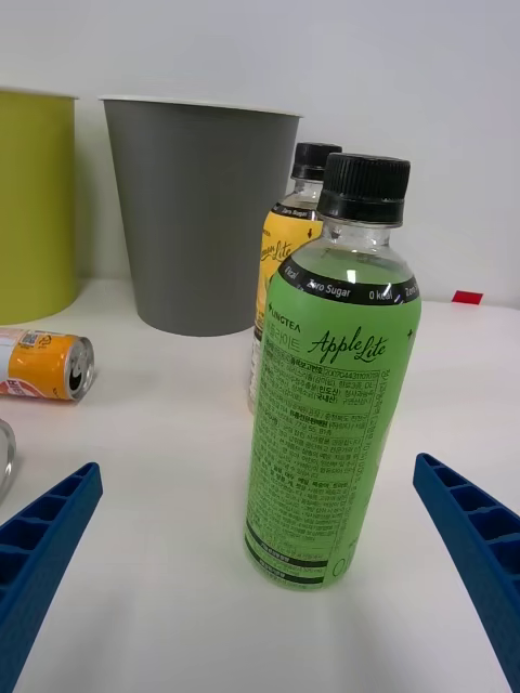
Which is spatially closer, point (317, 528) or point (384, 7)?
point (317, 528)

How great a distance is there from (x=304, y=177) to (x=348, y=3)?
0.339m

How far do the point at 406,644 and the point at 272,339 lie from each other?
6.36 inches

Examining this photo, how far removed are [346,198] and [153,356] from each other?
313mm

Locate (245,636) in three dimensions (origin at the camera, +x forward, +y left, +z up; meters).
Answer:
(0.198, 0.006, -0.136)

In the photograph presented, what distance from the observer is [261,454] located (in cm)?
19.6

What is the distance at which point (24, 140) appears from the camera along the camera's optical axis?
390 millimetres

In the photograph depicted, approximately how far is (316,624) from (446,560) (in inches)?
3.52

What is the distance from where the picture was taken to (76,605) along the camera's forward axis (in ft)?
0.669

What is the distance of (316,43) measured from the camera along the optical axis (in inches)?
18.85

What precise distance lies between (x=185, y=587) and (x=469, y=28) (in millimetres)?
616

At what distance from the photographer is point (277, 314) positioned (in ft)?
0.535

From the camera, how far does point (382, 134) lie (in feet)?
1.733

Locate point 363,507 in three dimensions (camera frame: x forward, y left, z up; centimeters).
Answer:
(20.2, -5.0, -7.6)

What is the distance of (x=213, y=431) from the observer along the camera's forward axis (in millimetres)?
328

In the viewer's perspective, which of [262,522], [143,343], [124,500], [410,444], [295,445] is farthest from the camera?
[143,343]

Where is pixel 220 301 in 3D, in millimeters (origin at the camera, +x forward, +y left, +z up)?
(454, 41, 49)

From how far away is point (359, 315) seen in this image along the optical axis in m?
0.147

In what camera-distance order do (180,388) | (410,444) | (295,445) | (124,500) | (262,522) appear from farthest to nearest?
(180,388) → (410,444) → (124,500) → (262,522) → (295,445)

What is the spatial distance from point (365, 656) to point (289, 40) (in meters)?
0.567

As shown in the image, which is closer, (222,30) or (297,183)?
(297,183)

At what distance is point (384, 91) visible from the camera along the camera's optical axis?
0.505m

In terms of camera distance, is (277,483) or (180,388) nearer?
(277,483)
